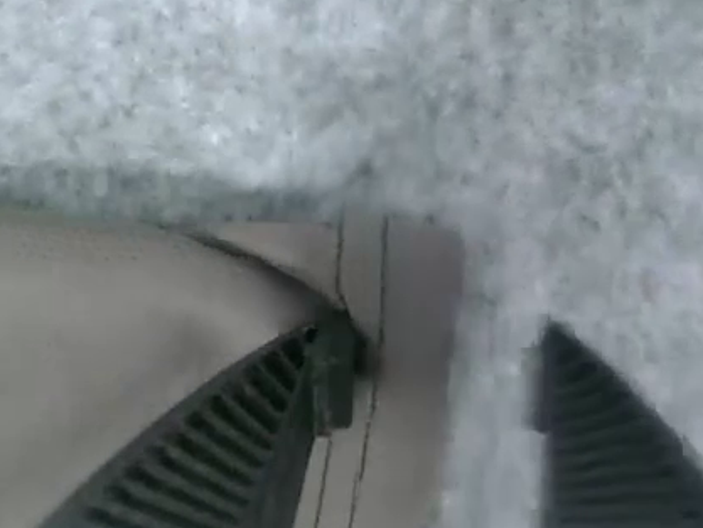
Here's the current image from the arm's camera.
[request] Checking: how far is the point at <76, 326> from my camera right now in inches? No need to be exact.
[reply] Approximately 5 inches.
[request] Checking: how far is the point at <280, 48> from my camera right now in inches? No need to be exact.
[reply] Approximately 5 inches.
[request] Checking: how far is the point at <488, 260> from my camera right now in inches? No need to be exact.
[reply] Approximately 5 inches.
